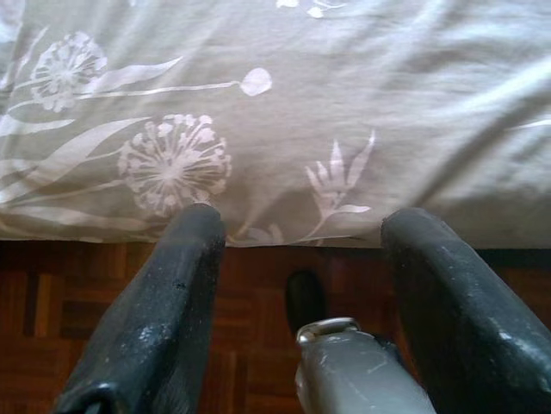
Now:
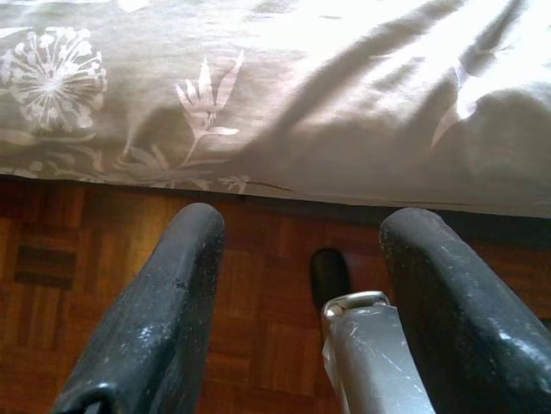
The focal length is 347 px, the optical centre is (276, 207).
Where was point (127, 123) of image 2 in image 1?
[248, 206]
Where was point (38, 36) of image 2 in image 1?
[156, 125]
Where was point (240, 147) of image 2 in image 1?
[372, 225]
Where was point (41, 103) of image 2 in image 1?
[158, 192]
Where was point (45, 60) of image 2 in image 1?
[163, 149]
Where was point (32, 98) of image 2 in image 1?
[148, 187]
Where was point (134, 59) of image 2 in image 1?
[261, 143]
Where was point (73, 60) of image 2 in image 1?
[194, 148]
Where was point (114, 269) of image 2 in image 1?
hidden
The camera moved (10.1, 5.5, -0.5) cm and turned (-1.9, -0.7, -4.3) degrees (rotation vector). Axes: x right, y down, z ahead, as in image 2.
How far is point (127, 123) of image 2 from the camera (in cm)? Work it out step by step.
In image 1: (248, 206)
Lens distortion: small
With the camera's turn undone = (248, 206) rotated by (1.9, 0.7, 4.3) degrees = (253, 193)
Disparity in x = 253 - 127 = 126 px
Pixels from centre = 253 - 276 = -23 px
Depth = (focal length * move right - pixels from centre * move ahead) / disparity = (347 * 10.1 - (-23) * (-0.5)) / 126 = (3504.7 - 11.5) / 126 = 3493.2 / 126 = 27.7 cm
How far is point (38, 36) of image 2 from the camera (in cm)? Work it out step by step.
In image 1: (156, 125)
Lens distortion: small
With the camera's turn undone = (156, 125) rotated by (1.9, 0.7, 4.3) degrees = (167, 104)
Disparity in x = 167 - 38 = 129 px
Pixels from centre = 167 - 276 = -109 px
Depth = (focal length * move right - pixels from centre * move ahead) / disparity = (347 * 10.1 - (-109) * (-0.5)) / 129 = (3504.7 - 54.5) / 129 = 3450.2 / 129 = 26.7 cm
